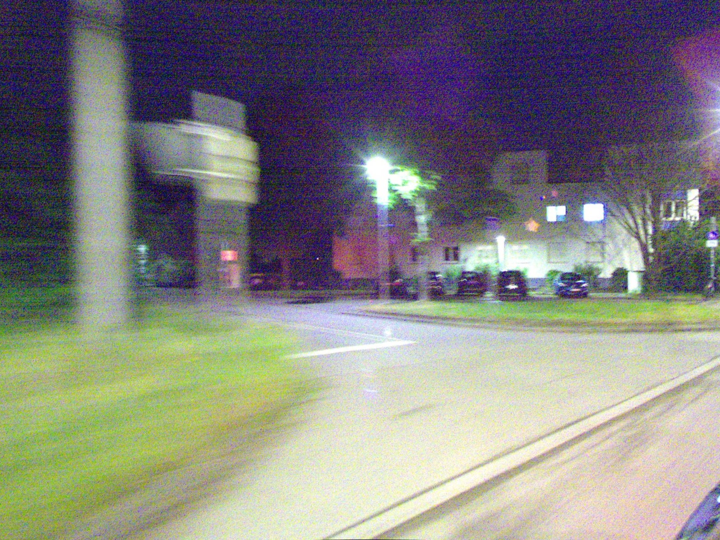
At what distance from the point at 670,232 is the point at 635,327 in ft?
69.6

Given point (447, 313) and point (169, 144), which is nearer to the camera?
point (169, 144)

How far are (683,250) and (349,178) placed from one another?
21.0 metres

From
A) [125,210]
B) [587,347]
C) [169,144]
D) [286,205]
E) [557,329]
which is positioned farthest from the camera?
[286,205]

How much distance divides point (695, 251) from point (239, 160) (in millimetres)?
26902

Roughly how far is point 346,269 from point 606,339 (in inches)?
1216

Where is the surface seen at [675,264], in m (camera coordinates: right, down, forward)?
(18.24, -0.31, 25.38)

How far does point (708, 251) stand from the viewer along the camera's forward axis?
78.0 feet

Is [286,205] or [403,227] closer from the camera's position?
[286,205]

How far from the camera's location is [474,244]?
36.9m

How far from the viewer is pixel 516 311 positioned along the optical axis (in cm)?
1422

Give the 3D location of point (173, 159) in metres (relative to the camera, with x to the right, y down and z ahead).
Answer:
(-2.34, -1.34, 5.64)

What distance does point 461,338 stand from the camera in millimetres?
11116

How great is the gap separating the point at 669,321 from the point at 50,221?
623 inches

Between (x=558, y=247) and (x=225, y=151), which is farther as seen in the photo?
(x=558, y=247)

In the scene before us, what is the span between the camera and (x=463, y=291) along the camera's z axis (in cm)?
2818

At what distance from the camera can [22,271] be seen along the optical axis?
1046cm

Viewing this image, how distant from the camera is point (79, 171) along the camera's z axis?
1578cm

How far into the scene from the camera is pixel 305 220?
110 feet

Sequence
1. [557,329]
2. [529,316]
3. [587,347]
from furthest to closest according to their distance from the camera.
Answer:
[529,316] → [557,329] → [587,347]

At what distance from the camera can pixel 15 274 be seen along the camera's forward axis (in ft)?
32.9

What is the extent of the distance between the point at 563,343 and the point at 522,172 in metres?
29.2

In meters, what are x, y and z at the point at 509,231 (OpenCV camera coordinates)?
(12.26, -3.05, 36.19)
